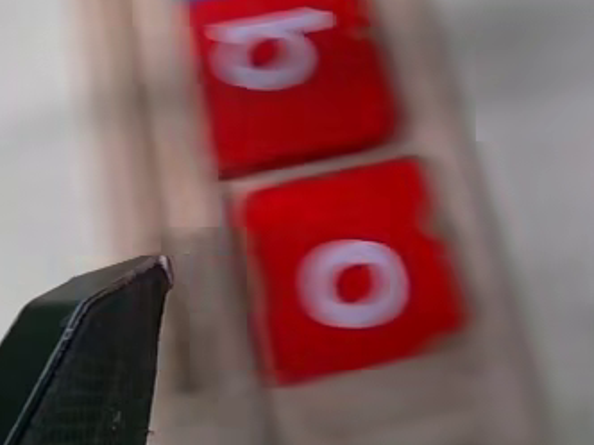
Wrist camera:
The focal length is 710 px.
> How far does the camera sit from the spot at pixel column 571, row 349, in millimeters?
125
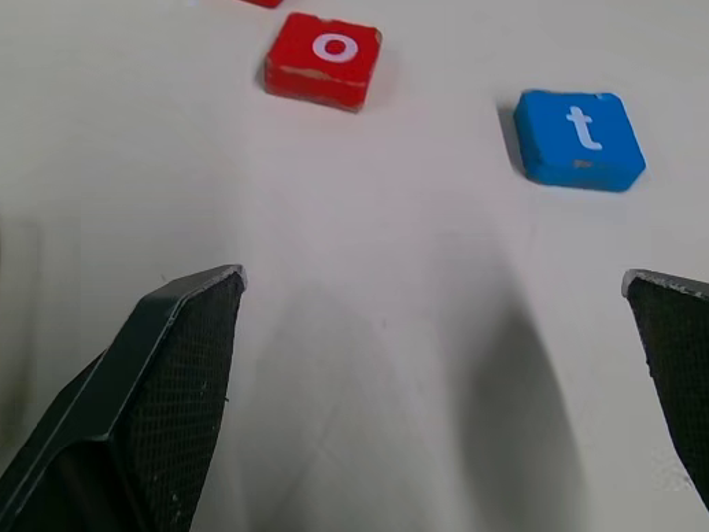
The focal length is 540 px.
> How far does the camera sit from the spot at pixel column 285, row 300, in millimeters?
127
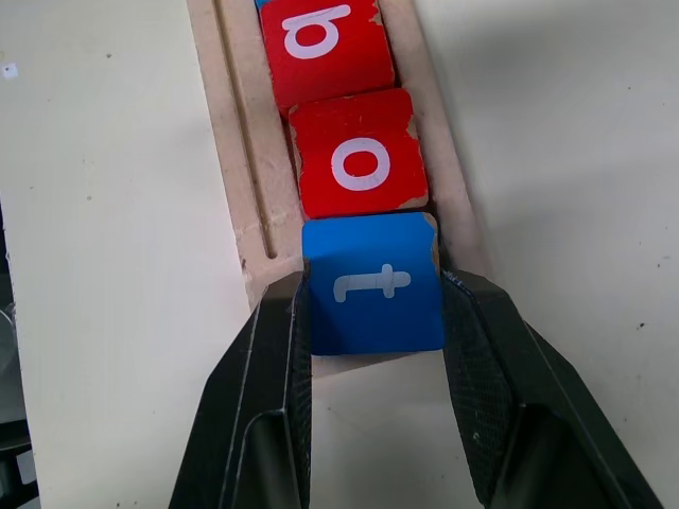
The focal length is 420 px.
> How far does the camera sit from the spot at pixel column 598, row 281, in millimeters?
117
